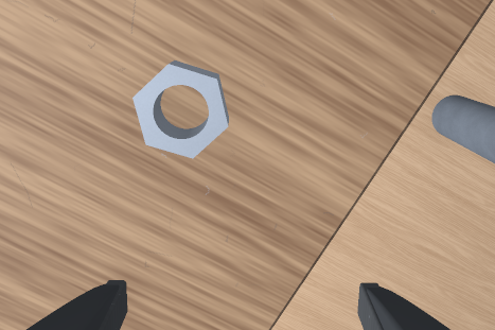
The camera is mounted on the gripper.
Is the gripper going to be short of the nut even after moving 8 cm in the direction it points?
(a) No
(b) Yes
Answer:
a
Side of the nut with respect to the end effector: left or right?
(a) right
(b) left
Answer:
b
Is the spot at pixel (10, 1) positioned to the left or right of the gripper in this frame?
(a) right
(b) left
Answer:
b
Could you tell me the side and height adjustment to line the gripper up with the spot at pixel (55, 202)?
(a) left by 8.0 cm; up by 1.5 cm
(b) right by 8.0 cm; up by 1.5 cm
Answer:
a
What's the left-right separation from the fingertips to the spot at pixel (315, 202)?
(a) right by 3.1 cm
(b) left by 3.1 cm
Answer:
a
